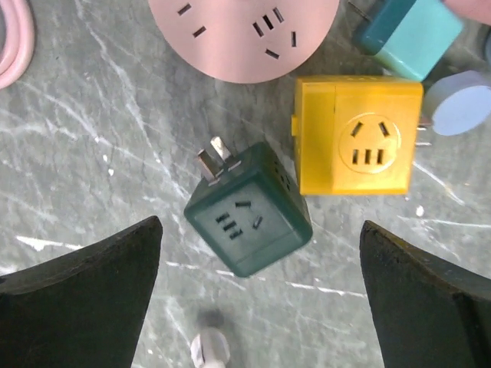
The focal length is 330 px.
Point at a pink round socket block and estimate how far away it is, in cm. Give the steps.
Location: (244, 40)
Opposite edges: (167, 41), (321, 41)
Span in the image = 321 - 167 = 154 px
Real span ~ 8.2 cm
Depth = focal length * real span / span in the image = 330 * 8.2 / 154 = 17.6 cm
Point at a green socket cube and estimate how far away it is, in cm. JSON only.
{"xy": [246, 210], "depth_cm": 18.3}
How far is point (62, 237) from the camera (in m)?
0.254
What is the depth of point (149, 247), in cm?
13.2
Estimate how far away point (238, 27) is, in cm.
17.3
